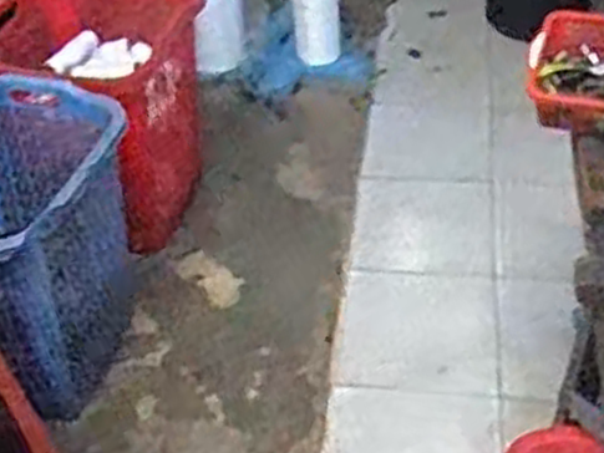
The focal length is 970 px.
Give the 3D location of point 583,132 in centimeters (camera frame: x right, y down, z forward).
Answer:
(33.3, -11.2, 114.5)

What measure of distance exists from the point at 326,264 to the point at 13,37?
760mm

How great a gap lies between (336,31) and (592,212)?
1476 millimetres

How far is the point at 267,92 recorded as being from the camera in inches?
93.75

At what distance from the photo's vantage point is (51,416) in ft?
5.298

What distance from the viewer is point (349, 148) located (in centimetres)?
220.6

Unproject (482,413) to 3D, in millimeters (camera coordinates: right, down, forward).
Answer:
(300, 310, 1645)

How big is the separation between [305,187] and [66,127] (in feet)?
2.209

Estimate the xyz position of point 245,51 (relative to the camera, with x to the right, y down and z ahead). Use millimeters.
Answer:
(-145, -452, 2468)

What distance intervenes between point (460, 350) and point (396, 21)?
1032mm

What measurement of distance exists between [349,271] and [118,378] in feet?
1.620

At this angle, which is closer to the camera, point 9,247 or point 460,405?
point 9,247

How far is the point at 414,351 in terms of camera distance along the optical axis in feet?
5.767

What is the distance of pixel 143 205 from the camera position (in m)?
1.943

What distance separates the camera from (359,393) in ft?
5.615

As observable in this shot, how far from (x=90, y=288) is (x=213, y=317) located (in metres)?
0.280

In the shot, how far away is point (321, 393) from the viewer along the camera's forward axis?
67.59 inches

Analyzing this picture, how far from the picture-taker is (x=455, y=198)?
2.023 metres

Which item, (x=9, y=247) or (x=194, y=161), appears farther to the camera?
(x=194, y=161)

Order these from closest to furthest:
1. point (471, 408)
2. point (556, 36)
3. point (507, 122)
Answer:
point (556, 36) → point (471, 408) → point (507, 122)

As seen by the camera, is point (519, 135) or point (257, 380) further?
point (519, 135)

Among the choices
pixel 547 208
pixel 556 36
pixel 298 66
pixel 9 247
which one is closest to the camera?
pixel 556 36

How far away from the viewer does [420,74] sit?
232.2 centimetres
